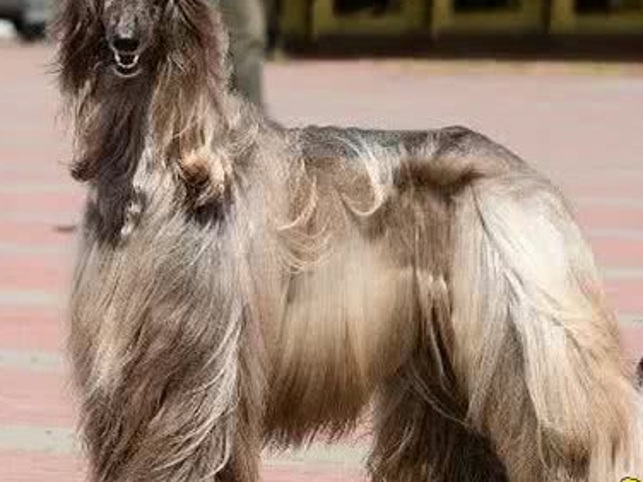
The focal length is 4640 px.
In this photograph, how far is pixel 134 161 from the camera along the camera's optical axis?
908 cm

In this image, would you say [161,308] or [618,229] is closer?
[161,308]

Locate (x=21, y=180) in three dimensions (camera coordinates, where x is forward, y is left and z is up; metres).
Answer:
(26.29, 1.70, 0.34)

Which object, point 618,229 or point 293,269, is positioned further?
point 618,229

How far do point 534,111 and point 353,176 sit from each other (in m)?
26.0

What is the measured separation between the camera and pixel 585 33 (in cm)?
5272

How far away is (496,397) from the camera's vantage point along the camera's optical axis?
9.47 metres

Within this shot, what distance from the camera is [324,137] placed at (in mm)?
9624

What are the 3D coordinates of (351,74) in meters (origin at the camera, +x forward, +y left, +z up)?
(43.96, -0.28, 1.58)

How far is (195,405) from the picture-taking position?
9.12 metres

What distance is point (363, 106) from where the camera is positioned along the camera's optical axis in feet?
119

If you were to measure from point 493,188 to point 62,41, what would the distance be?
964mm

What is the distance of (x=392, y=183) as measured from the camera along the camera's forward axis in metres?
9.54

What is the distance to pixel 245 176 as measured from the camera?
926 centimetres

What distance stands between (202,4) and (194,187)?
38 centimetres

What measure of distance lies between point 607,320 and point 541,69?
115 ft

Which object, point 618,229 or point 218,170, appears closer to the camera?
point 218,170

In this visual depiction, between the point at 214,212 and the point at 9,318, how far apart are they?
8255 millimetres

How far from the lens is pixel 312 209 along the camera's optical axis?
9363mm

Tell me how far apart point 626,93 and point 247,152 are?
2970 cm

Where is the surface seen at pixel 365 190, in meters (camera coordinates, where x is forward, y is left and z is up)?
(9.50, -0.09, 0.10)
